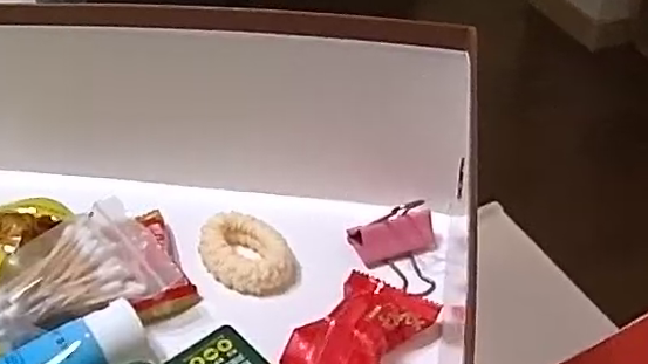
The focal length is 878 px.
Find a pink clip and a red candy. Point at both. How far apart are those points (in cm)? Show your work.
Pink clip: pixel (395, 233), depth ≈ 44.3 cm
Red candy: pixel (360, 344), depth ≈ 38.3 cm
Offset in the image plane ≈ 6.1 cm
Depth offset = 44.3 - 38.3 = 6.0 cm
Distance = sqrt(offset in the image plane^2 + depth offset^2) = sqrt(6.1^2 + 6.0^2) = 8.6 cm
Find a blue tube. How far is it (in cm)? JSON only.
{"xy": [49, 361], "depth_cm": 38.8}
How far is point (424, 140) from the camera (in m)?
0.437
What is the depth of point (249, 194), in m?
0.492
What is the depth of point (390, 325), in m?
0.392
